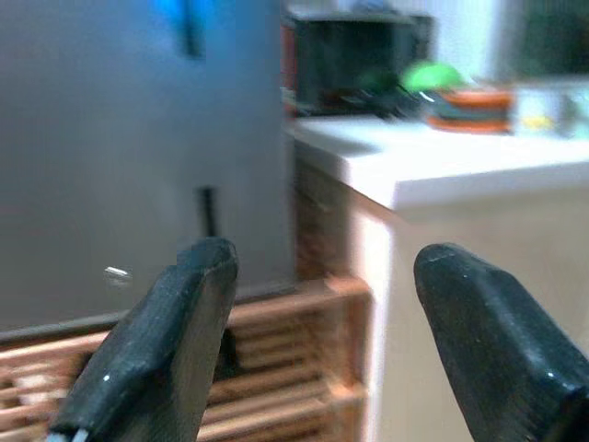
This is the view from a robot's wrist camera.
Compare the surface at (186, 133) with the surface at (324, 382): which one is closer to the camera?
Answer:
surface at (186, 133)
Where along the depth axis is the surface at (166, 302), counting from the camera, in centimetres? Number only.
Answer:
6.6
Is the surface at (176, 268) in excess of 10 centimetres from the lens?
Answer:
No
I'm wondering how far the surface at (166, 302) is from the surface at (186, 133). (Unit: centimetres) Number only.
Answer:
32.6
